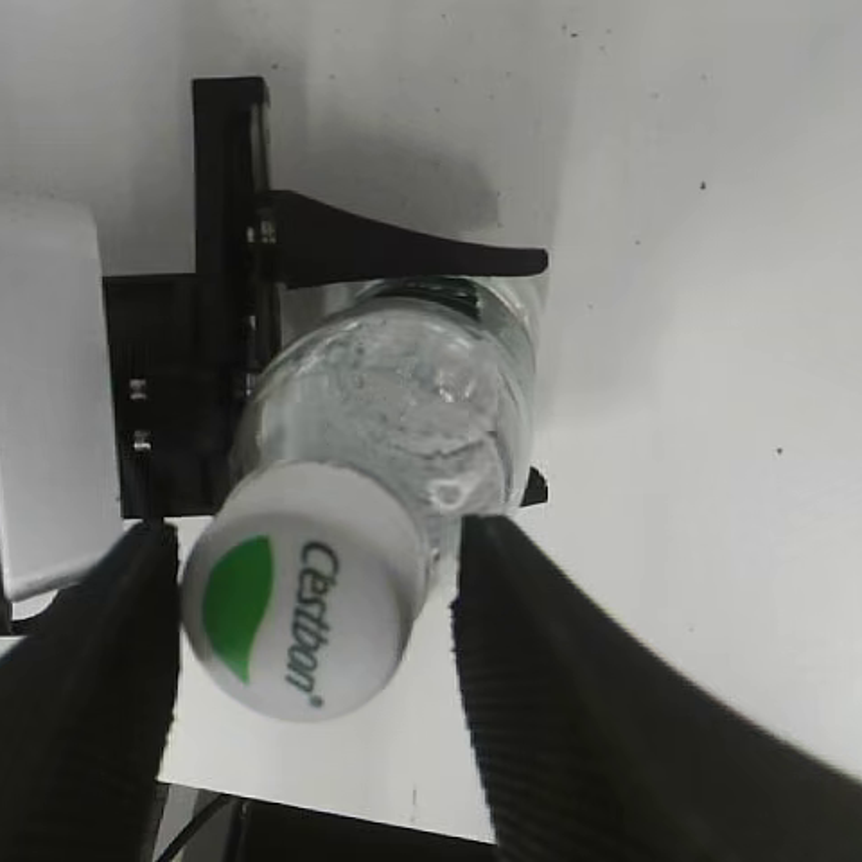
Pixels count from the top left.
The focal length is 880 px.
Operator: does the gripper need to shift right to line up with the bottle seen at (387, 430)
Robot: yes
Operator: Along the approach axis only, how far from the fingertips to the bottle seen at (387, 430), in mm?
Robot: Still 32 mm.
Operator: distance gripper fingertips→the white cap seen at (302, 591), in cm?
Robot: The gap is 1.5 cm.
